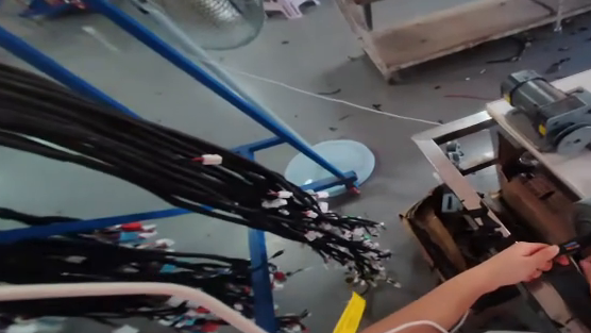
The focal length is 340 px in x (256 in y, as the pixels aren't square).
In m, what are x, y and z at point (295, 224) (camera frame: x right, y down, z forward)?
(-0.004, 0.178, 0.883)

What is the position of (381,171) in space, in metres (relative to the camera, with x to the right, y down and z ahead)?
(0.435, 0.027, 1.986)

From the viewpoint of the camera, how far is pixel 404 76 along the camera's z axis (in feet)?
7.215

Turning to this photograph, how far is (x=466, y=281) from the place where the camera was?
1.131 feet

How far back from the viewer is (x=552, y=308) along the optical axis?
42.4 centimetres

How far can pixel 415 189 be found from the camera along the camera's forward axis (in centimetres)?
175.8

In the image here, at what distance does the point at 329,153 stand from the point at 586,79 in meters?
1.491

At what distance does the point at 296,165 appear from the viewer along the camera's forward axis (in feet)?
7.259

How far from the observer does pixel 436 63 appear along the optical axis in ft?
6.943

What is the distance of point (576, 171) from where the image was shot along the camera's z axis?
0.493 meters

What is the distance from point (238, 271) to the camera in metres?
1.228

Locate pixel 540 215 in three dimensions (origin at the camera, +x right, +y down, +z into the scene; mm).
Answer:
(553, 156, 682)

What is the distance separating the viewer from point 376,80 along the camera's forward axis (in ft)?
7.860
